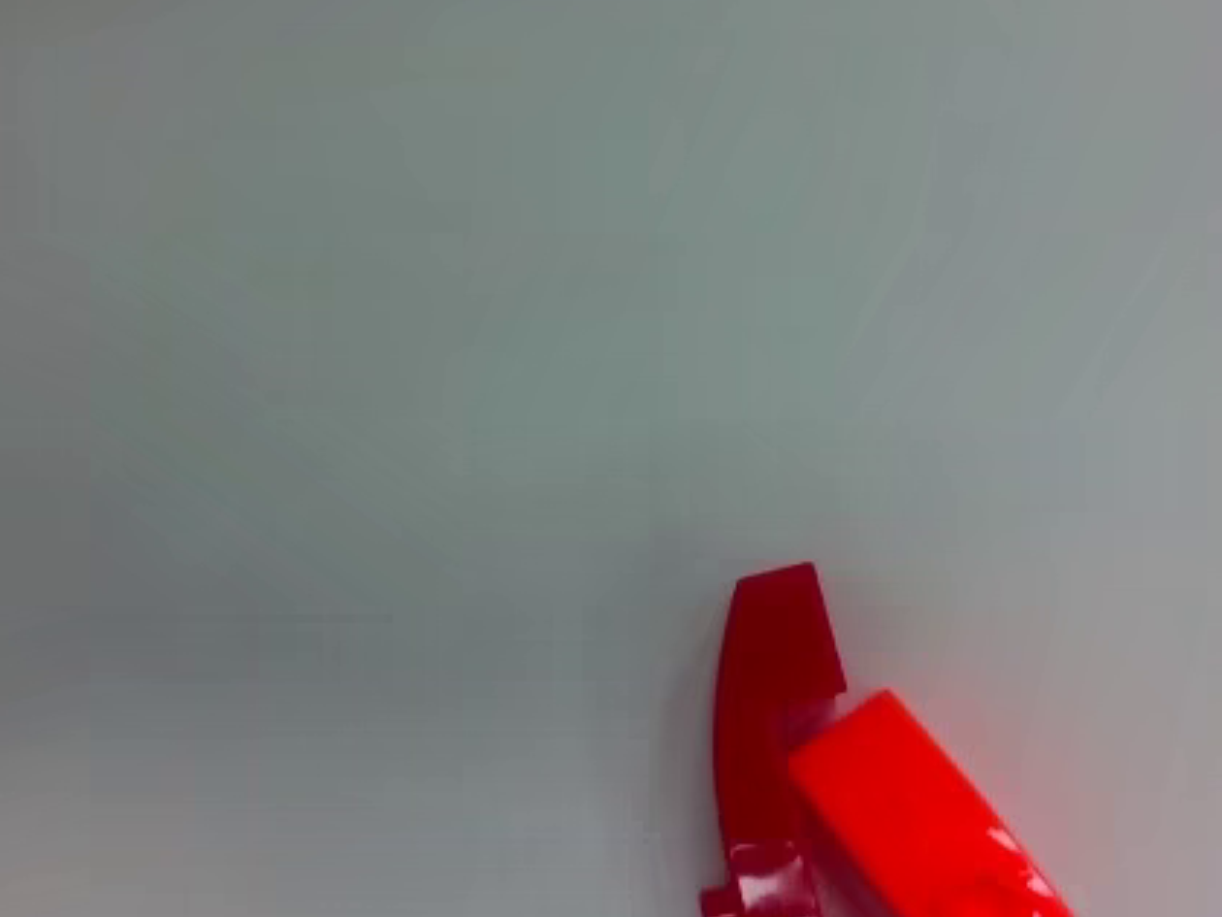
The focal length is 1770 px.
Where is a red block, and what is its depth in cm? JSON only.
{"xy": [912, 822], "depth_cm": 20.4}
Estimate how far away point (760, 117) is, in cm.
23.6
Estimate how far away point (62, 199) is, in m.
0.25
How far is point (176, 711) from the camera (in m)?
0.23
